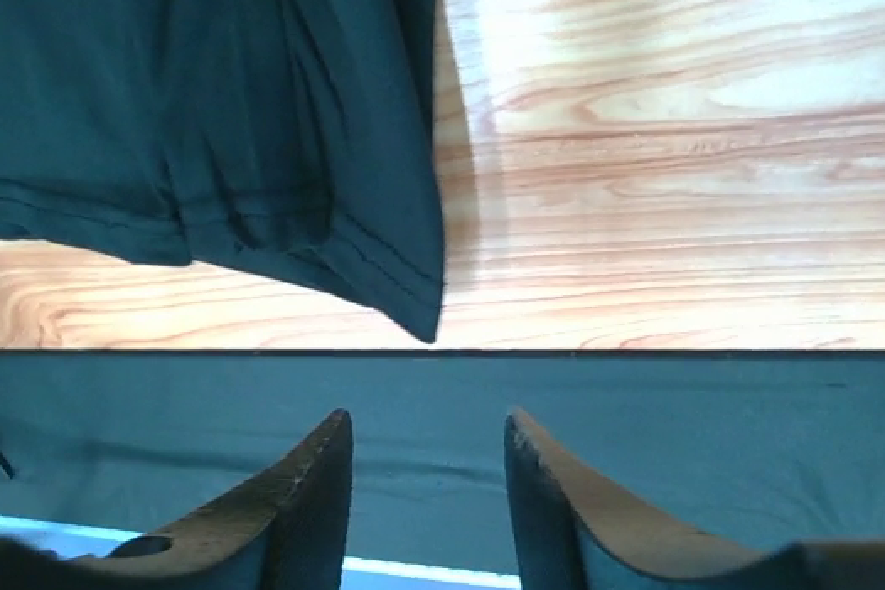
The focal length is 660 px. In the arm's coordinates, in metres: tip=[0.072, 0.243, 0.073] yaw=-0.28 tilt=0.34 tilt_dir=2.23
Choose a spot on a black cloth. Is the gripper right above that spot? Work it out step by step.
Black cloth: pixel (155, 101)
Where the gripper would land: (489, 283)
Gap right in the image ≈ -0.099 m
Gap up in the image ≈ 0.047 m
Image right, in the arm's axes = (cos(yaw), sin(yaw)) = (cos(-0.28), sin(-0.28)) = (0.961, -0.276)
Image up, in the arm's axes = (-sin(yaw), cos(yaw)) = (0.276, 0.961)
Move = gap right × image right + gap up × image up = -0.099 × (0.961, -0.276) + 0.047 × (0.276, 0.961) = (-0.082, 0.072) m
Goal = tip + move = (0.072, 0.243) + (-0.082, 0.072) = (-0.010, 0.315) m
Distance to move = √((-0.082)² + 0.072²) = 0.109 m
Lined up (within 0.02 m)? 0.109 ≥ 0.02, so no
